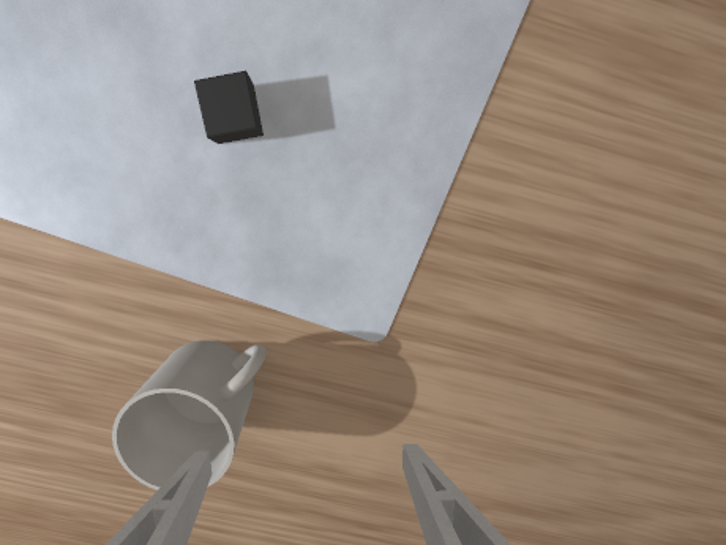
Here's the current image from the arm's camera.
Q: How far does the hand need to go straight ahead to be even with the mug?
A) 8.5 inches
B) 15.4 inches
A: A) 8.5 inches
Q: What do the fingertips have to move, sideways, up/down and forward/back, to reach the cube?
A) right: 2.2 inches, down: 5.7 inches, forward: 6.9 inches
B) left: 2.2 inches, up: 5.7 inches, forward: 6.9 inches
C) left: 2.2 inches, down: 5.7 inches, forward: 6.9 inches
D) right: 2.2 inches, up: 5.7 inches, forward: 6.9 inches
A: B) left: 2.2 inches, up: 5.7 inches, forward: 6.9 inches
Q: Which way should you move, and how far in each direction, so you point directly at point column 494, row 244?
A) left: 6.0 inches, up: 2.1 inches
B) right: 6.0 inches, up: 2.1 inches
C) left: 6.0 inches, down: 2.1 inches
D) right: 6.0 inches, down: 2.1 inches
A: B) right: 6.0 inches, up: 2.1 inches
